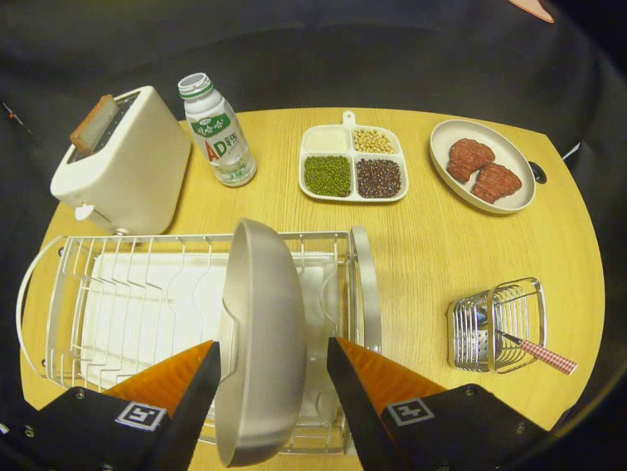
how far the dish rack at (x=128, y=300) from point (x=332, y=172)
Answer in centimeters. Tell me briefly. The segment joining the dish rack at (x=128, y=300) and point (x=332, y=172) has a length of 34.9 centimetres.
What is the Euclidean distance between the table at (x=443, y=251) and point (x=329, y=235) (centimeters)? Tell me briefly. Between the table at (x=443, y=251) and point (x=329, y=235), the distance is 16.9 centimetres.
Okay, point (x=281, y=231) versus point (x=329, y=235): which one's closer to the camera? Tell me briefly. Of point (x=329, y=235) and point (x=281, y=231), the one nearer the lens is point (x=329, y=235).
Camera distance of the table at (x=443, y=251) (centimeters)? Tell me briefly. In camera coordinates, the table at (x=443, y=251) has a depth of 32.5 centimetres.
